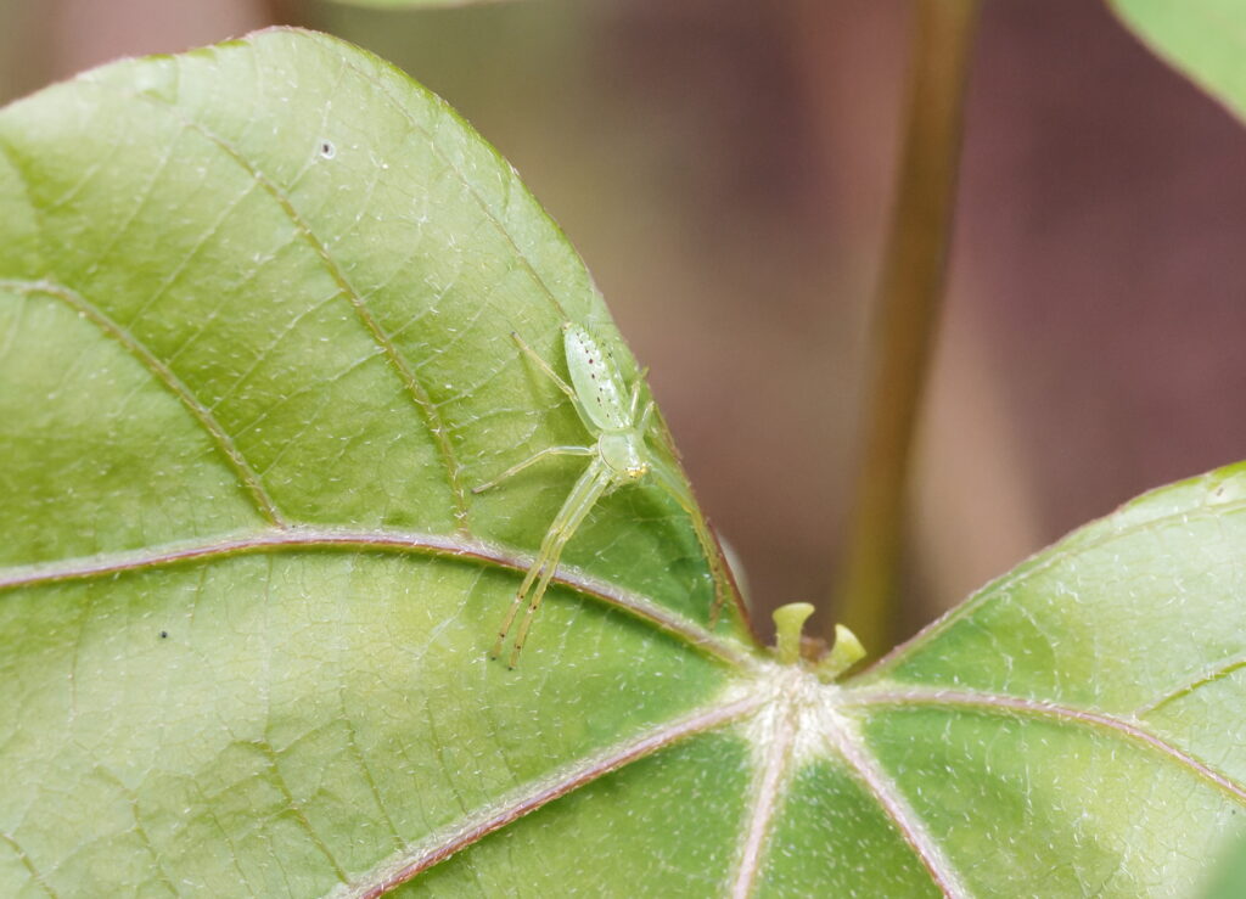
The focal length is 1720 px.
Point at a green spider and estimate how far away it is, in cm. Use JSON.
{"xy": [602, 470], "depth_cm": 8.0}
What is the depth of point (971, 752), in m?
0.079
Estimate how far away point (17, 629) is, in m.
0.072
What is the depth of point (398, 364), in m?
0.075
